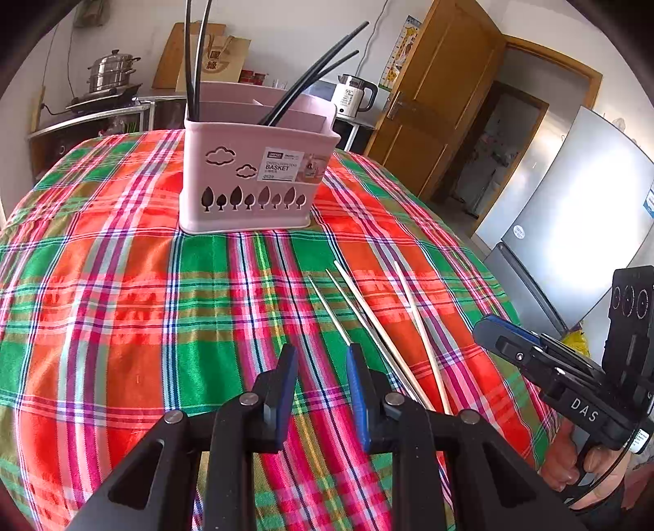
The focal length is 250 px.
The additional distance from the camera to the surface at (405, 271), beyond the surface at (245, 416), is 215 millimeters.
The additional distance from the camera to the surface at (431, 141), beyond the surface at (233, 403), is 1285 millimeters.
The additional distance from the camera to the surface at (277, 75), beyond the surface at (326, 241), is 801 millimeters.
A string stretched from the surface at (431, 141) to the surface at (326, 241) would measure 1588 millimeters.
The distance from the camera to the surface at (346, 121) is 1039 millimeters.
